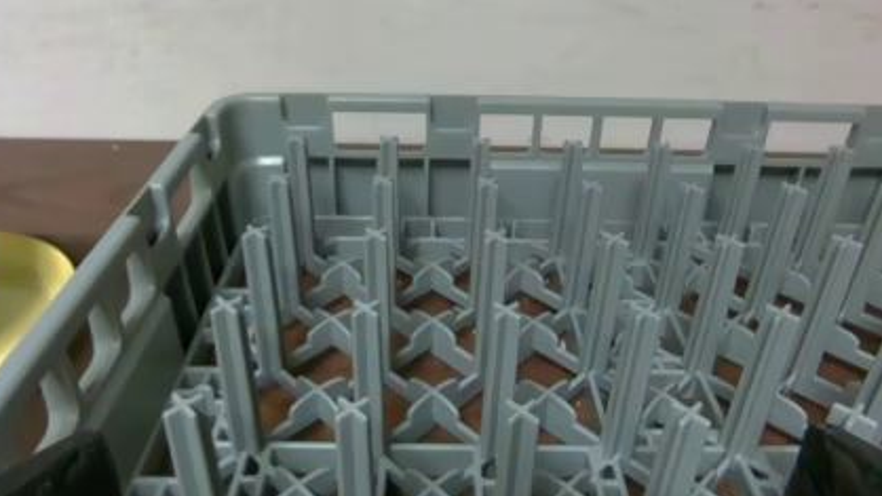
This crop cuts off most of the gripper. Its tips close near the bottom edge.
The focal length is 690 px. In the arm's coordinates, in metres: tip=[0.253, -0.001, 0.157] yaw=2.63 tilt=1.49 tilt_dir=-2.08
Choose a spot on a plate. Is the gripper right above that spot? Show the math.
Plate: at (7, 313)
Going straight down, the gripper lands: below the image
Gap right in the image ≈ -0.250 m
Gap up in the image ≈ 0.252 m
Image right, in the arm's axes = (cos(yaw), sin(yaw)) = (cos(2.63), sin(2.63)) = (-0.872, 0.490)
Image up, in the arm's axes = (-sin(yaw), cos(yaw)) = (-0.490, -0.872)
Move = gap right · image right + gap up · image up = -0.250 · (-0.872, 0.490) + 0.252 · (-0.490, -0.872) = (0.095, -0.342) m
New position = tip + move = (0.253, -0.001) + (0.095, -0.342) = (0.348, -0.343) m
Distance to move = √(0.095² + (-0.342)²) = 0.355 m
Lined up (within 0.02 m)? 0.355 ≥ 0.02, so no
